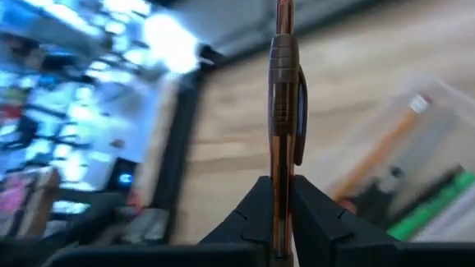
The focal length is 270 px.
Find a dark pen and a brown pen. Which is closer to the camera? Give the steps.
Dark pen: at (288, 85), depth ≈ 8.9 cm
Brown pen: at (419, 104), depth ≈ 28.1 cm
Depths: 8.9 < 28.1
Answer: dark pen
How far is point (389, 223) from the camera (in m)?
0.261
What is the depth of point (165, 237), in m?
0.477
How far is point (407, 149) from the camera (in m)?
0.275
